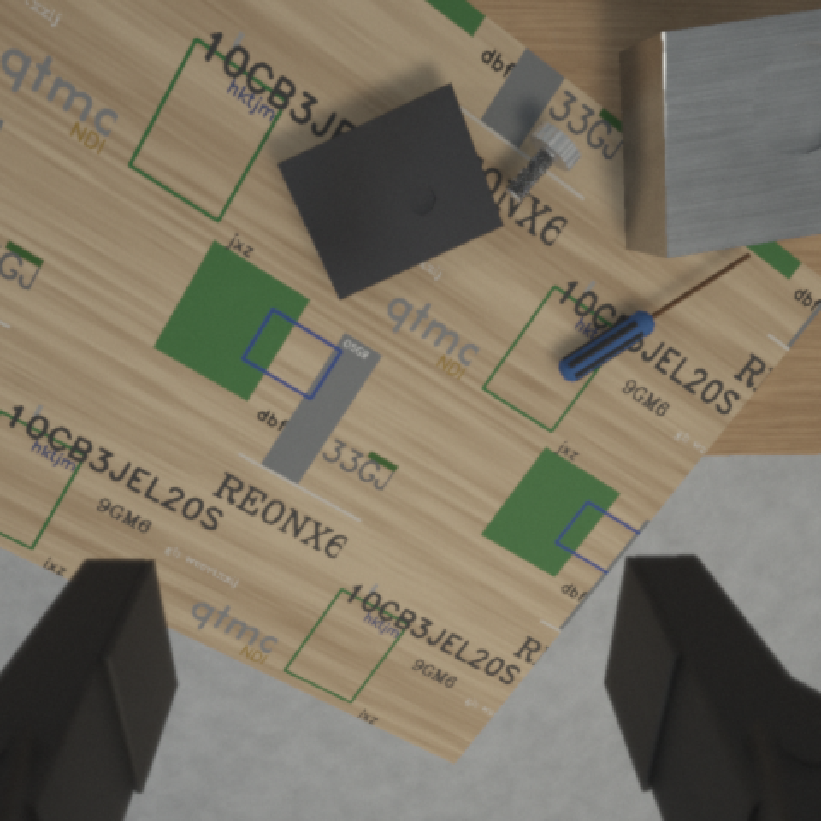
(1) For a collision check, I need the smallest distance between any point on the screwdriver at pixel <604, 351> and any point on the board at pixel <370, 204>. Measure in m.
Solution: Approx. 0.090 meters
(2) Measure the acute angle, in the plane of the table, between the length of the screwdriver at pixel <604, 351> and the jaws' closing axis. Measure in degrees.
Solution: Approx. 33°
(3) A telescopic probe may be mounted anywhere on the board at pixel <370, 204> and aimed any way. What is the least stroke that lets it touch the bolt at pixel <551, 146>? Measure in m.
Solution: Approx. 0.009 meters
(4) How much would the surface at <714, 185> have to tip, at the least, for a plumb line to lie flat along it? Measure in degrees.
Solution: Approx. 90°
